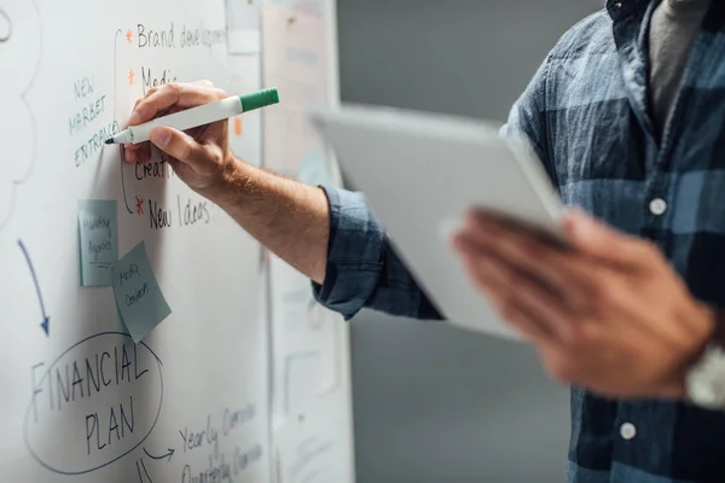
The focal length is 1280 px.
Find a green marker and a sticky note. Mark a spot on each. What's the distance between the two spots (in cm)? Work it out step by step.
Green marker: pixel (198, 115), depth: about 106.1 cm
Sticky note: pixel (138, 294), depth: about 106.8 cm
Difference across the image: about 15.7 cm
Depth difference = 106.8 - 106.1 = 0.7 cm
Total distance = sqrt(difference across the image^2 + depth difference^2) = sqrt(15.7^2 + 0.7^2) = 15.7 cm
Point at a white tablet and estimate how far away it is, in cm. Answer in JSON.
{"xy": [440, 192], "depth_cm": 83.0}
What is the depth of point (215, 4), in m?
1.217
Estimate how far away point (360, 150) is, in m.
0.849
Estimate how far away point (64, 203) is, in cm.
97.7
